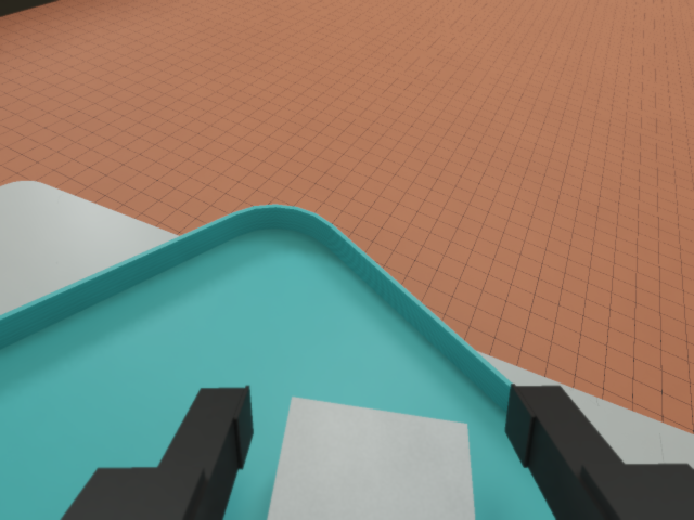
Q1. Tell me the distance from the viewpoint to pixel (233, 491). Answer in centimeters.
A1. 14.6cm

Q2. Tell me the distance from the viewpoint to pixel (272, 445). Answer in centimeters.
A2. 15.7cm

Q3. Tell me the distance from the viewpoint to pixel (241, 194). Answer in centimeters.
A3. 25.1cm

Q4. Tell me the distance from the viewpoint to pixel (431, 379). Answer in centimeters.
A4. 18.3cm

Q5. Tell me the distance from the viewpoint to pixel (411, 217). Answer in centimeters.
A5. 25.6cm

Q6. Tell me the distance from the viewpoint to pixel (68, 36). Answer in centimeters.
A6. 35.3cm

